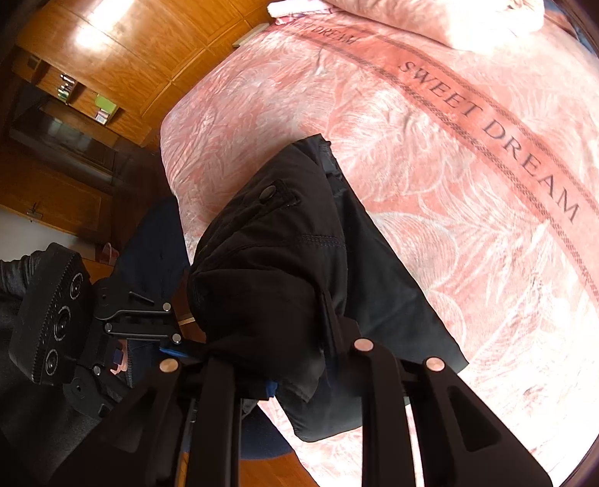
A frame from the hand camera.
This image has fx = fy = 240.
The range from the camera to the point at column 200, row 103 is 64.3 centimetres.
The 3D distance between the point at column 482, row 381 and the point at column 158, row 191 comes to 213.1 centimetres.
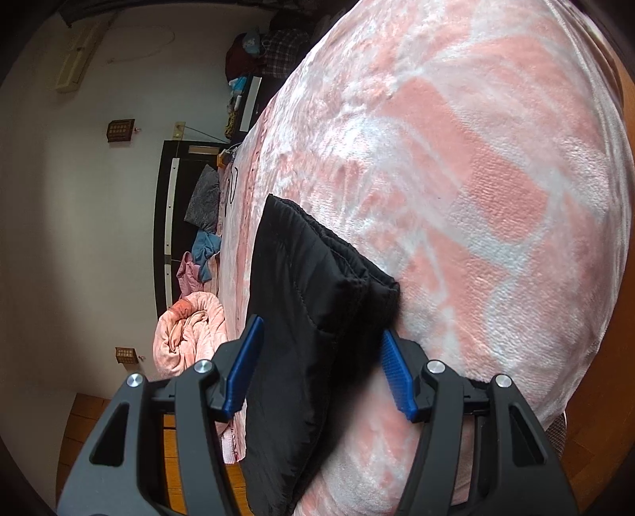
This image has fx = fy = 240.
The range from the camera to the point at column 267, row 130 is 46.4 centimetres.
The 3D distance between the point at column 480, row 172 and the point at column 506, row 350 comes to 6.2 centimetres.
